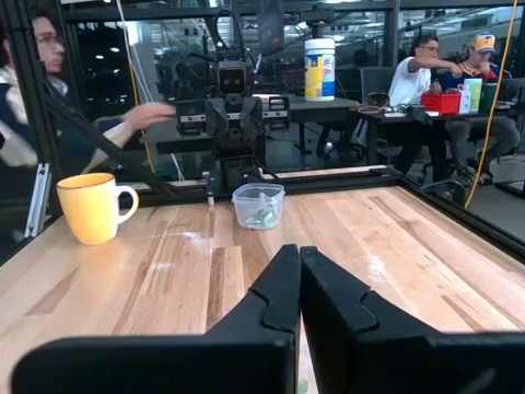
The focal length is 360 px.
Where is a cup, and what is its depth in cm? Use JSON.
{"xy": [90, 192], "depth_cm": 54.1}
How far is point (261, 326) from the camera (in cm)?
6.0
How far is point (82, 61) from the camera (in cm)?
319.8
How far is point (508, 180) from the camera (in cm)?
311.1
